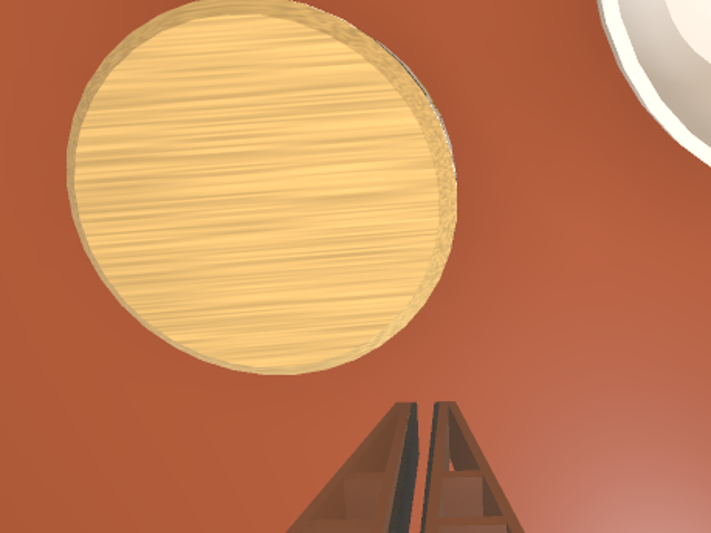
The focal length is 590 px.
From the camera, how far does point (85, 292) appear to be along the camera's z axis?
185mm

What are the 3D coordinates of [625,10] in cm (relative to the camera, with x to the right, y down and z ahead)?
(6.1, -5.8, 12.3)

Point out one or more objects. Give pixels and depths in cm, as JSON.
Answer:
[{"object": "can", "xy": [262, 185], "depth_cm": 13.2}]

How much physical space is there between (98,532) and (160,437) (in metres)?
0.042

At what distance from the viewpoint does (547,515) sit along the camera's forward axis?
7.35 inches

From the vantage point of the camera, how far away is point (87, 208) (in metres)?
0.139

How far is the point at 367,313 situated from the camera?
0.449 ft

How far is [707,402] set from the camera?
16.7cm

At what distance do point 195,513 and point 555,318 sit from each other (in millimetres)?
131

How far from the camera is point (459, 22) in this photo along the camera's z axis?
0.483ft

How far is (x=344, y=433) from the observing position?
18.8cm

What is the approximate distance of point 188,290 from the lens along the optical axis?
5.57 inches

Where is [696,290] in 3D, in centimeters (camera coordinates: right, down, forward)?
(10.0, 0.7, 15.7)
